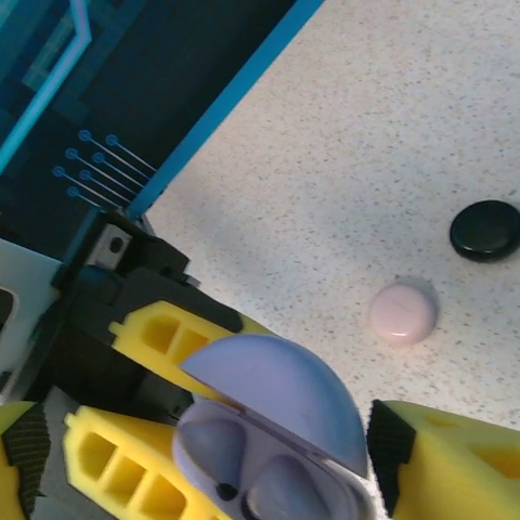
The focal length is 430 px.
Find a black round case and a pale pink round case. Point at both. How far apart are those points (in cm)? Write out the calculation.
Black round case: at (486, 230), depth: about 31.0 cm
Pale pink round case: at (402, 312), depth: about 32.9 cm
Gap across the image: about 8.3 cm
Depth gap = 32.9 - 31.0 = 1.9 cm
Distance = sqrt(gap across the image^2 + depth gap^2) = sqrt(8.3^2 + 1.9^2) = 8.5 cm
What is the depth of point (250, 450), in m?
0.094
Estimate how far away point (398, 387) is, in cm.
32.9
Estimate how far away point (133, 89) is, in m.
0.647
